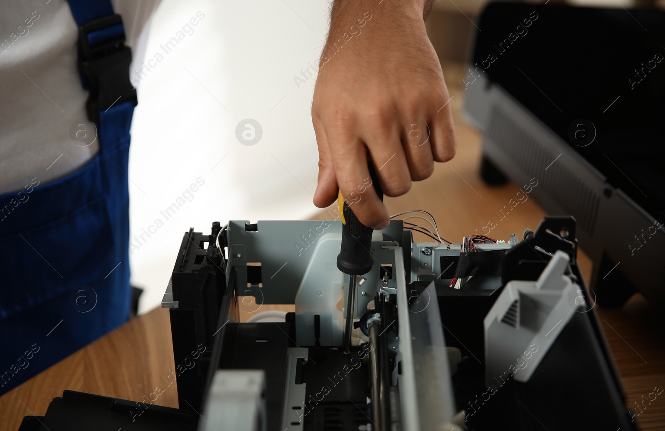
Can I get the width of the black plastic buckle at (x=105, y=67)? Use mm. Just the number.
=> 39
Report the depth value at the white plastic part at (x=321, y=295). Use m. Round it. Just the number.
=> 0.52
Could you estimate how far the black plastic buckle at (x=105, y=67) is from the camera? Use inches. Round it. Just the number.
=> 23
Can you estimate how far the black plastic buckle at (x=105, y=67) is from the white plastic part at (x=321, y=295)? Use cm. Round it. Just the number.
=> 25
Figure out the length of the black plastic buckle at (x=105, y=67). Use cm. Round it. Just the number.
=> 8
